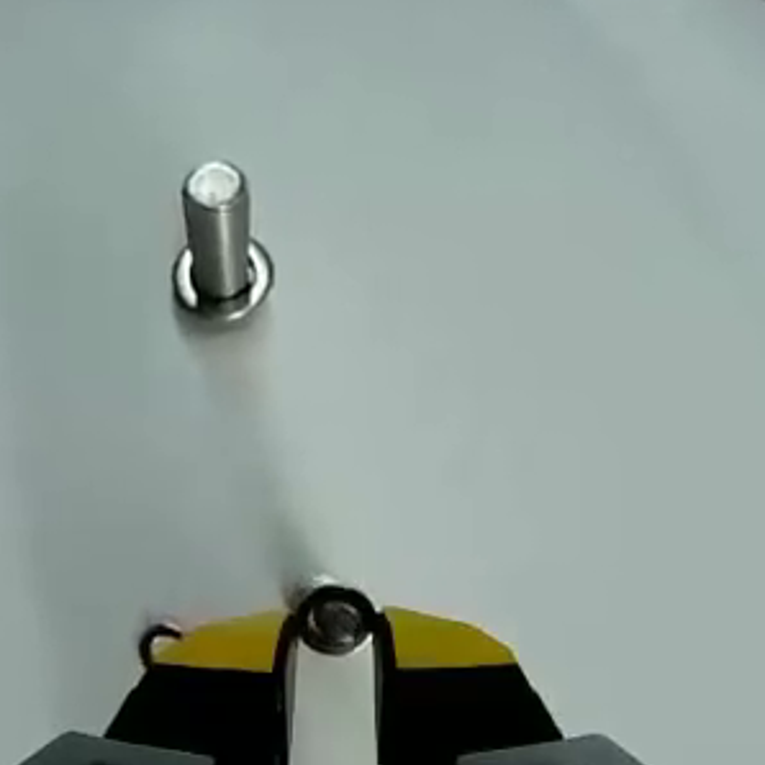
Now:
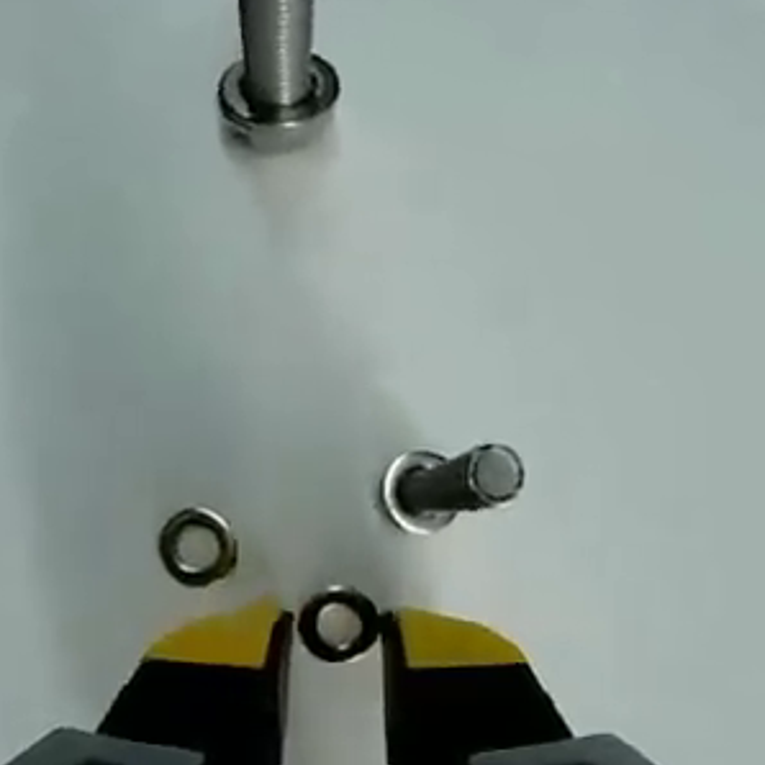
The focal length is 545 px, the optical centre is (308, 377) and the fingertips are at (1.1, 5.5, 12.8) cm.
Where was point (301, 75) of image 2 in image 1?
[240, 272]
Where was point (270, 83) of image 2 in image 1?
[214, 281]
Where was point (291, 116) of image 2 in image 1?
[233, 306]
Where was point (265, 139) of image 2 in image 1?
[212, 323]
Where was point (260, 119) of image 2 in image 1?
[206, 307]
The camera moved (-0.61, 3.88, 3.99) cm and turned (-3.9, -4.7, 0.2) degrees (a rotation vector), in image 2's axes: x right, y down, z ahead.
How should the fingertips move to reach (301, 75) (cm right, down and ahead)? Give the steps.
In image 1: (240, 272)
Lens distortion: too large to triangulate
Estimated depth ≈ 13.7 cm
Right of the camera ≈ -0.2 cm
Down from the camera ≈ -8.5 cm
Offset = (right, down, depth) - fingertips = (-0.2, -8.5, 13.7) - (1.1, 5.5, 12.8) = (-1.3, -14.0, 0.9) cm
Between the fingers? no
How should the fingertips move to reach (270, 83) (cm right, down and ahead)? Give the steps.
In image 1: (214, 281)
Lens distortion: too large to triangulate
Estimated depth ≈ 13.7 cm
Right of the camera ≈ -1.1 cm
Down from the camera ≈ -8.3 cm
Offset = (right, down, depth) - fingertips = (-1.1, -8.3, 13.7) - (1.1, 5.5, 12.8) = (-2.2, -13.8, 0.9) cm
Between the fingers? no
